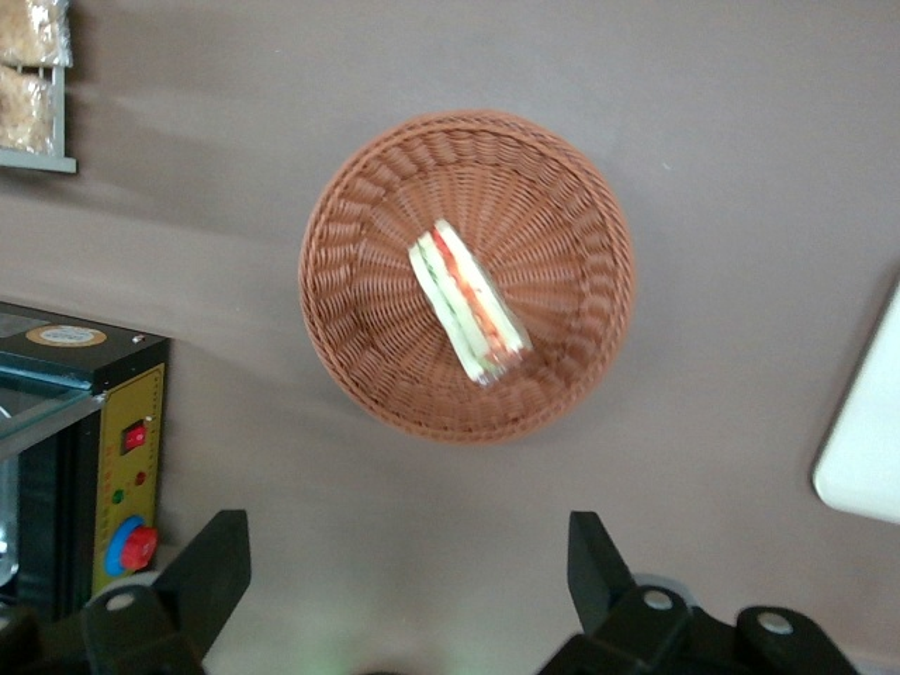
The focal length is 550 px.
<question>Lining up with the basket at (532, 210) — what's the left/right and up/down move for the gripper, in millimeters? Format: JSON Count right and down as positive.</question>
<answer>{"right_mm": 86, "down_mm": -118}</answer>
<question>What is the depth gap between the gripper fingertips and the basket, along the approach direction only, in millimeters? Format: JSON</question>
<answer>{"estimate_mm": 360}</answer>
